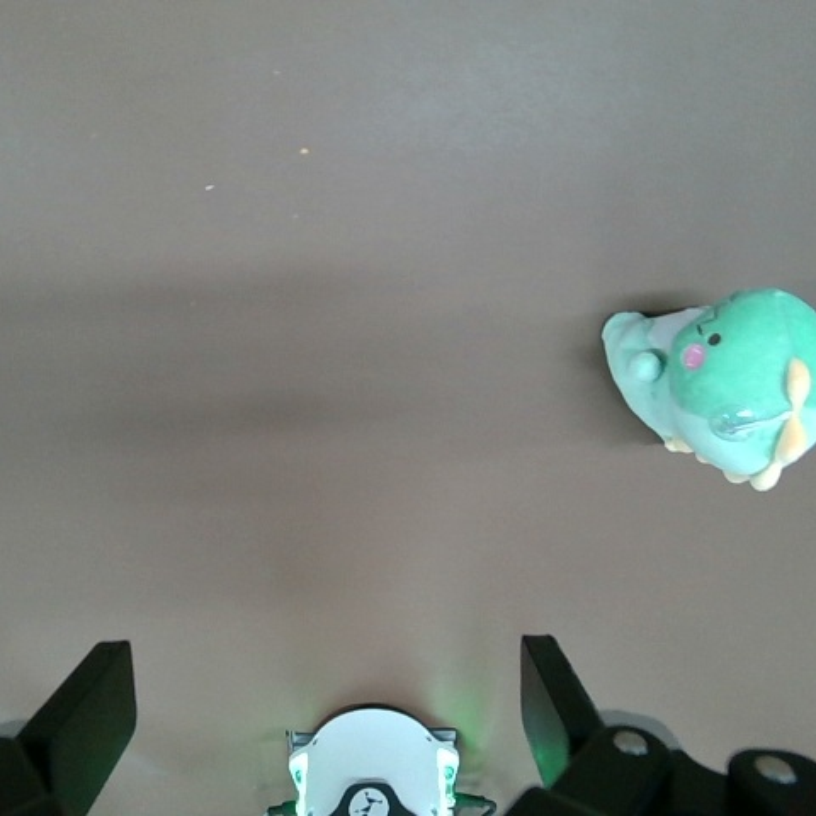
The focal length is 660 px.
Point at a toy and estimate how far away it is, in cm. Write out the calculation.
Pixel: (735, 381)
Edge pixels: (714, 305), (745, 479)
Size in pixels = sqrt((745 - 714)^2 + (479 - 305)^2) = 177 px
Real size ≈ 11.9 cm
Distance from the camera = focal length * real size / size in pixels = 660 * 11.9 / 177 = 44.4 cm
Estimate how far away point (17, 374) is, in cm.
59.2
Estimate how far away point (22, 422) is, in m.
0.608
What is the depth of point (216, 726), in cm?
73.4
